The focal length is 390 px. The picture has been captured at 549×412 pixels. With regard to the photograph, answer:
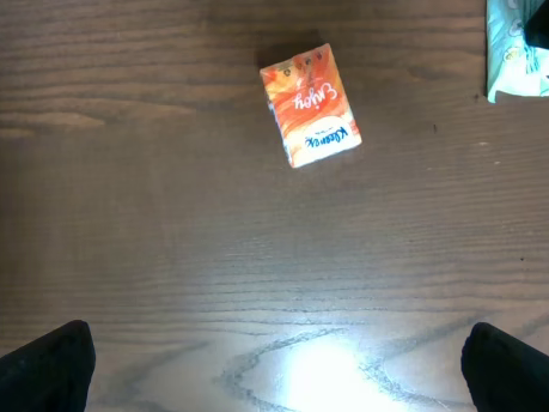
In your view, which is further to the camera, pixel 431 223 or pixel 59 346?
pixel 431 223

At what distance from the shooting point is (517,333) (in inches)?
11.73

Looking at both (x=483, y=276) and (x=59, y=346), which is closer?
(x=59, y=346)

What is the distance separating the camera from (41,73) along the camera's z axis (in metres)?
0.317

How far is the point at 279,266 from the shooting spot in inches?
12.18

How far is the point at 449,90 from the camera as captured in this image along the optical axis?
0.972ft

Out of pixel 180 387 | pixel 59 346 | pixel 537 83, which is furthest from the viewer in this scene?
pixel 180 387

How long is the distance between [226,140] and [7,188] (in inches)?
7.44

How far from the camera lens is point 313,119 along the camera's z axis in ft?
0.889

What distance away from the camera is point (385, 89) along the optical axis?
300 millimetres

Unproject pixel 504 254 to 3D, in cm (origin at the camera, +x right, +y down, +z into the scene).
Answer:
(17.7, 3.7, 29.7)

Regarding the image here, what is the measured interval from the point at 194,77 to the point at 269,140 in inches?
3.10

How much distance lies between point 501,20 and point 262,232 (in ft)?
0.796

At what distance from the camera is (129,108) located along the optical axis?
0.313 metres

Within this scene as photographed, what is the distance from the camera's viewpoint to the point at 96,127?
31.6 cm

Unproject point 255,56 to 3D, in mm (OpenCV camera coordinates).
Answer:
(-15, -117, 306)

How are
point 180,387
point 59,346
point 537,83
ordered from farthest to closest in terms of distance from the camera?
point 180,387 → point 537,83 → point 59,346

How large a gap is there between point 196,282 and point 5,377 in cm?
24.6

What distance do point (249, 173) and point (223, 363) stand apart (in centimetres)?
15.6

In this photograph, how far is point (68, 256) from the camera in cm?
32.1

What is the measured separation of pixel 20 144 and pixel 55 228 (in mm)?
75

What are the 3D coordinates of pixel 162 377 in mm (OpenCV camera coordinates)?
(-93, 141, 319)
